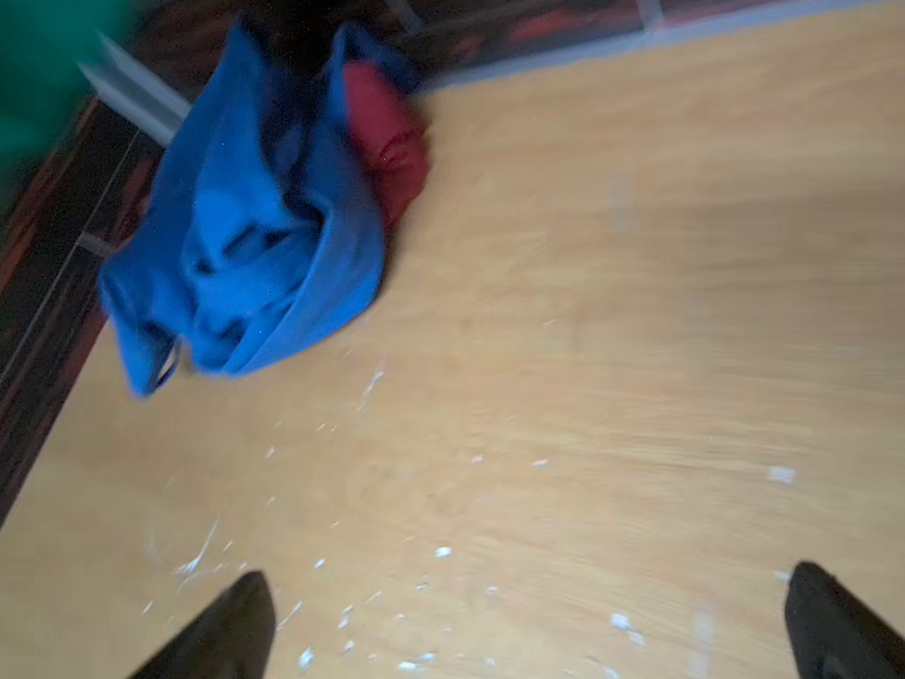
Q1. How far forward along the gripper's pointing direction does the cloth at pixel (246, 269) sit relative to the gripper's fingertips? Give it in cm.
A1. 29.2 centimetres

Q2. How far left or right should I steer the arm to line up with the cloth at pixel (246, 269)? Give it in cm.
A2. Left: 19.0 centimetres

